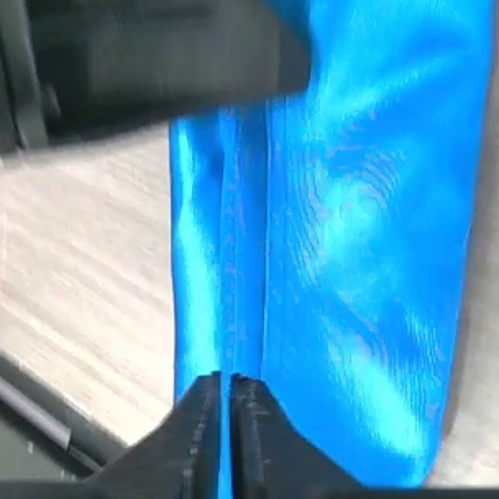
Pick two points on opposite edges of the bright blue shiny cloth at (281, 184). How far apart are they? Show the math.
Actual span ≈ 9.0 cm
Endpoints: (172, 171), (472, 209)
Span in pixels = √((472 - 172)² + (209 - 171)²) = 302 px
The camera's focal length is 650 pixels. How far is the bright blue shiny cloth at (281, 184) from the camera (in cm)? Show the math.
Depth = focal length × actual span / span in pixels = 650 × 9.0 / 302 = 19.4 cm
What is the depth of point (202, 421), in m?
0.11
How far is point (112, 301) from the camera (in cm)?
25.6
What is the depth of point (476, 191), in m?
0.17
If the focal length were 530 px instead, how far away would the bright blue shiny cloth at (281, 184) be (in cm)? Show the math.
Depth = focal length × actual span / span in pixels = 530 × 9.0 / 302 = 15.8 cm
